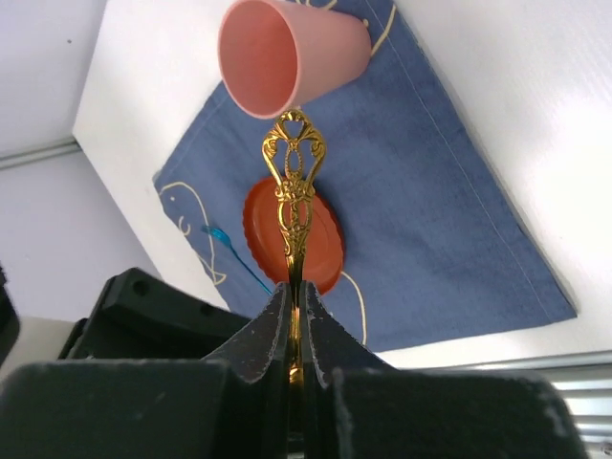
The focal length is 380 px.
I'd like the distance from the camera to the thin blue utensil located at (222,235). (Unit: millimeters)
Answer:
633 mm from the camera.
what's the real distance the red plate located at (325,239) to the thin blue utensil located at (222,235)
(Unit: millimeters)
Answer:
~222 mm
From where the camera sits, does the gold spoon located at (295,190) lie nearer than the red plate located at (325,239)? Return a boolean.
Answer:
True
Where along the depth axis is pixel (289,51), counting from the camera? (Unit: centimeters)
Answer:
I'd say 34.0 cm.
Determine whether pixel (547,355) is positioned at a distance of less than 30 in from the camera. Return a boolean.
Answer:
True
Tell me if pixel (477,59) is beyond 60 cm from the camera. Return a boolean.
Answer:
False
